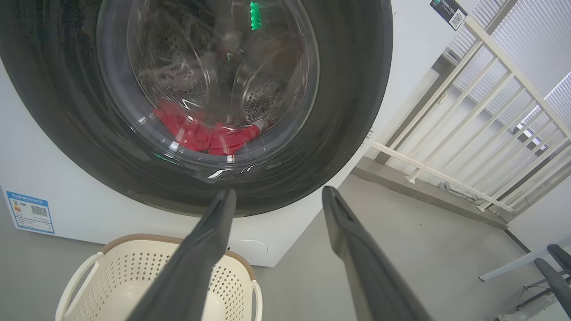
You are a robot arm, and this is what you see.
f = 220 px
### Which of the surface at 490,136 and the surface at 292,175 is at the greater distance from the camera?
surface at 490,136

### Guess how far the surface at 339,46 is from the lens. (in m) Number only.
0.28

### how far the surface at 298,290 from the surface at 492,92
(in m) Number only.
1.79

